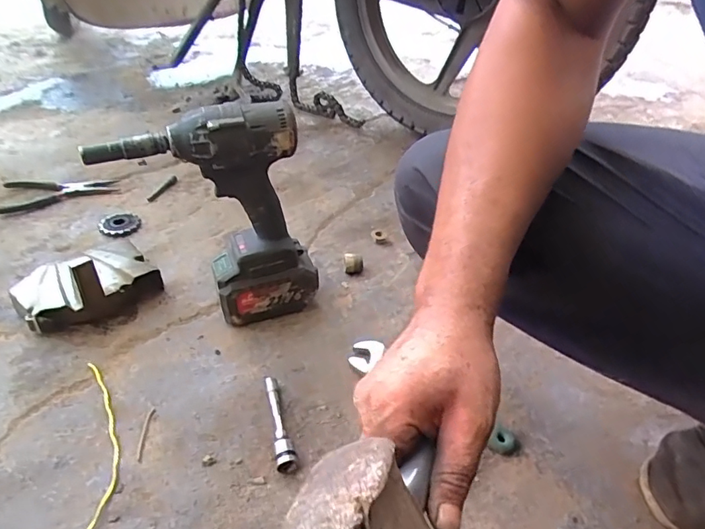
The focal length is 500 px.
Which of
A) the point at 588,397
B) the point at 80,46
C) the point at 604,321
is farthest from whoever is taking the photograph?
the point at 80,46

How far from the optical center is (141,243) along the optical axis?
760 mm

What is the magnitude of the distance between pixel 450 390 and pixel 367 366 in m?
0.29

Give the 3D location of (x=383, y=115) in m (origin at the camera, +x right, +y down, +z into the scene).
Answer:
(0.073, -0.355, 1.194)

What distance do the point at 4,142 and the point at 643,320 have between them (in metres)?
1.17

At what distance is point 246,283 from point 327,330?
0.12m

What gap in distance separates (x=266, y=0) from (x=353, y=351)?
1010 millimetres

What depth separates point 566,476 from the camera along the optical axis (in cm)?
48.6

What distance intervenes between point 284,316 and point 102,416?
0.23 m

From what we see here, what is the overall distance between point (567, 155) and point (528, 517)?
1.063 ft

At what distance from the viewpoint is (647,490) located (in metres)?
0.47

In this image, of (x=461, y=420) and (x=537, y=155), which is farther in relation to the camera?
(x=537, y=155)

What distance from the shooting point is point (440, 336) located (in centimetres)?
30.6

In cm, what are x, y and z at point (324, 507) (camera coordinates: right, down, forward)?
(-1.3, 11.1, 22.9)

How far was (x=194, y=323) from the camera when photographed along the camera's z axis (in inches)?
24.97

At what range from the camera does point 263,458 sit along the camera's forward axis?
491 millimetres

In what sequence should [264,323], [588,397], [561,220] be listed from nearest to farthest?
1. [561,220]
2. [588,397]
3. [264,323]

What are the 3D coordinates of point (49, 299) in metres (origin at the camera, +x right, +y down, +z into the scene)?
(-0.366, 0.043, 0.606)

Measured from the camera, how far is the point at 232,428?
0.52 meters

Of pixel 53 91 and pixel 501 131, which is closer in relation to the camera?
pixel 501 131

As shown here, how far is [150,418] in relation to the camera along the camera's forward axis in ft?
1.72

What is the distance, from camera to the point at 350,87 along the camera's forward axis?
4.442 ft

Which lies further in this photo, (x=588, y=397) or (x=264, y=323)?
(x=264, y=323)
